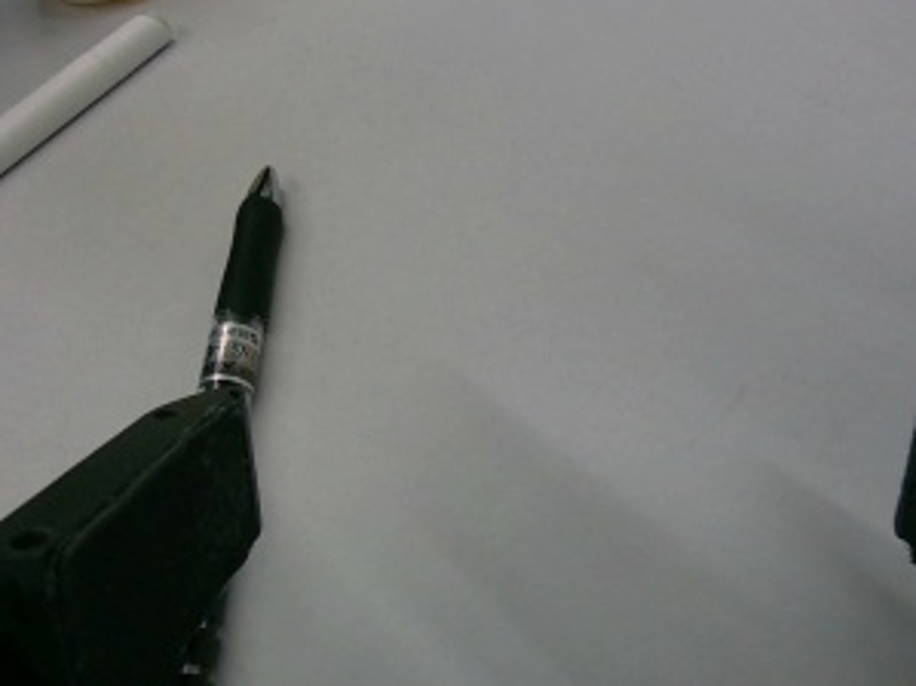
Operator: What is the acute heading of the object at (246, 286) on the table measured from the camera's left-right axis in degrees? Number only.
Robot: 90
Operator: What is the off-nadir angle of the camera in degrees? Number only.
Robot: 37
